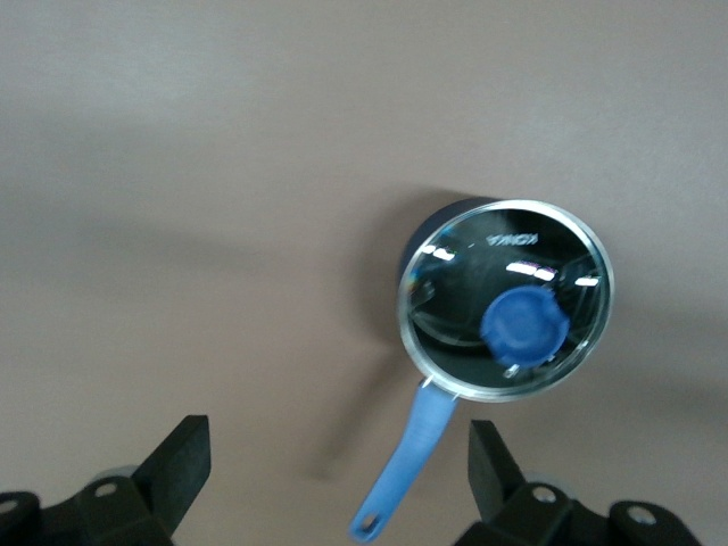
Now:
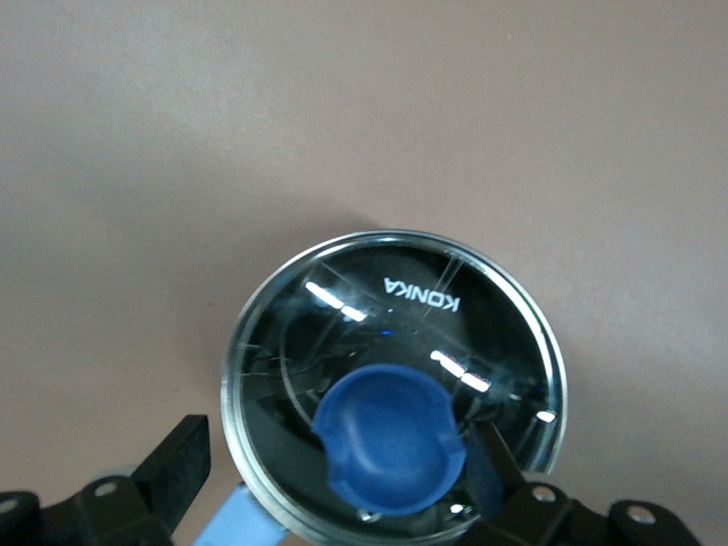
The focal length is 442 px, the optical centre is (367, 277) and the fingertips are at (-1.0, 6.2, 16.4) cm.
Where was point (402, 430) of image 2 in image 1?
[529, 319]
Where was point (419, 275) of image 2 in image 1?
[507, 228]
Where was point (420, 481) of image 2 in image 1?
[546, 342]
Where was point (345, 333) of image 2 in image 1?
[473, 279]
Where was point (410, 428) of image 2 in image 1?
[532, 317]
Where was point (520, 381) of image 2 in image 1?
[580, 270]
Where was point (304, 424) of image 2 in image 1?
[452, 346]
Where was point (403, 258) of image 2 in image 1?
[494, 221]
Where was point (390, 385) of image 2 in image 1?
[516, 299]
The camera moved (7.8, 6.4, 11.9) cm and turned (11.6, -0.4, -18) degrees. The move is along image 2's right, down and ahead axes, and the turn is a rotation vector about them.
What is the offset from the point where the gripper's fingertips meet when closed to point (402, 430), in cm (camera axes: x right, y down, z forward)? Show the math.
In image 1: (529, 319)
Lens distortion: small
With the camera's turn undone = (529, 319) rotated by (-11.6, 0.4, 18) degrees = (505, 463)
Disparity in x = 505 - 402 = 103 px
Pixels from centre = 505 - 367 = 138 px
Depth = (focal length * move right - pixels from centre * move ahead) / disparity = (442 * 7.8 - 138 * 11.9) / 103 = (3447.6 - 1642.2) / 103 = 1805.4 / 103 = 17.5 cm
Right of the camera = (x - centre x) * depth / focal length = (402 - 367) * 17.5 / 442 = 1.4 cm
Down from the camera = (y - centre y) * depth / focal length = (430 - 277) * 17.5 / 442 = 6.1 cm
Offset = (right, down, depth) - fingertips = (1.4, 6.1, 17.5) - (-1.0, 6.2, 16.4) = (2.4, -0.1, 1.1) cm
Would closing now pinch that exact spot? maybe
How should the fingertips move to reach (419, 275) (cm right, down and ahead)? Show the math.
In image 1: (507, 228)
Lens distortion: small
With the camera's turn undone = (507, 228) rotated by (-11.6, 0.4, 18) degrees = (506, 363)
Disparity in y = 363 - 275 = 88 px
Pixels from centre = 363 - 277 = 86 px
Depth = (focal length * move down - pixels from centre * move ahead) / disparity = (442 * 6.4 - 86 * 11.9) / 88 = (2828.8 - 1023.4) / 88 = 1805.4 / 88 = 20.5 cm
Right of the camera = (x - centre x) * depth / focal length = (419 - 367) * 20.5 / 442 = 2.4 cm
Down from the camera = (y - centre y) * depth / focal length = (275 - 277) * 20.5 / 442 = -0.1 cm
Offset = (right, down, depth) - fingertips = (2.4, -0.1, 20.5) - (-1.0, 6.2, 16.4) = (3.4, -6.3, 4.1) cm
Would closing now pinch that exact spot? no
